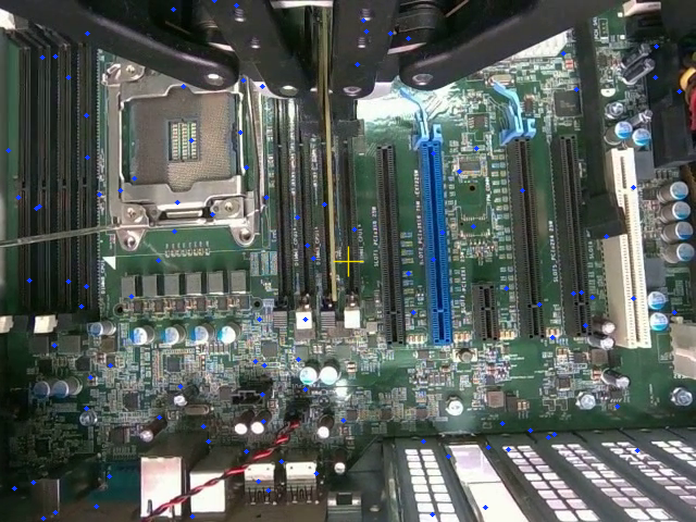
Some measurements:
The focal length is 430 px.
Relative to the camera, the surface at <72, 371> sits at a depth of 0.204 meters.
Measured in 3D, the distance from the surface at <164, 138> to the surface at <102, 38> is 0.127 meters.
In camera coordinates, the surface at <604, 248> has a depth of 0.192 meters.
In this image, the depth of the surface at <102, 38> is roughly 0.085 meters.
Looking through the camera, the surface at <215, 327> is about 0.201 meters away.
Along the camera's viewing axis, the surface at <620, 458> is 0.162 meters out.
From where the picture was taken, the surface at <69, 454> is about 0.202 meters away.
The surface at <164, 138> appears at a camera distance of 0.205 meters.
